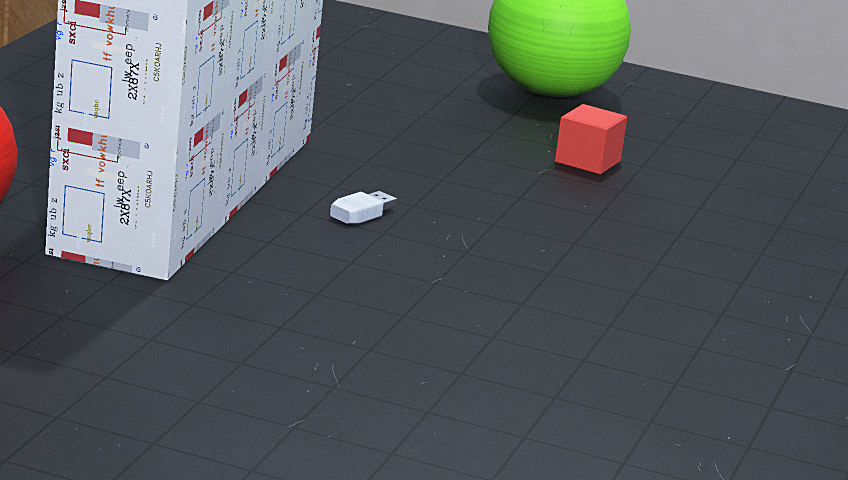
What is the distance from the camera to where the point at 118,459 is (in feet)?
3.065

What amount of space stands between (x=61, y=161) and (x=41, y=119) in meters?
0.185

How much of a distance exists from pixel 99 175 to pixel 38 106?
0.212m

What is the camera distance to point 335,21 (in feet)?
4.829

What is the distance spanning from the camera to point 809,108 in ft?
4.644

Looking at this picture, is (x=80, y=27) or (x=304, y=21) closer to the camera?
(x=80, y=27)

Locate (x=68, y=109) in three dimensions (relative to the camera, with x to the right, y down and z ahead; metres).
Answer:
(-0.157, -0.058, 1.075)

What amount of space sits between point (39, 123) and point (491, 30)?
0.269 meters

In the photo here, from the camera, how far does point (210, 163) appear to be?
1.119m

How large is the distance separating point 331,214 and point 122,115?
0.149 meters

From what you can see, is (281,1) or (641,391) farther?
(281,1)

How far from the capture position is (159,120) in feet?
3.493

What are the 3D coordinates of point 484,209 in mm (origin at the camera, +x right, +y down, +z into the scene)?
(30, -15, 1214)

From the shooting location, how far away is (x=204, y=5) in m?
1.065

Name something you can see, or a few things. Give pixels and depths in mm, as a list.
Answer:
- cube (591, 139): 1272 mm

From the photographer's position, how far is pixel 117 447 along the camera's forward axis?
0.943 m

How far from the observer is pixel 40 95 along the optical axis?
4.257ft

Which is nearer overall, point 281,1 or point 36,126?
point 281,1
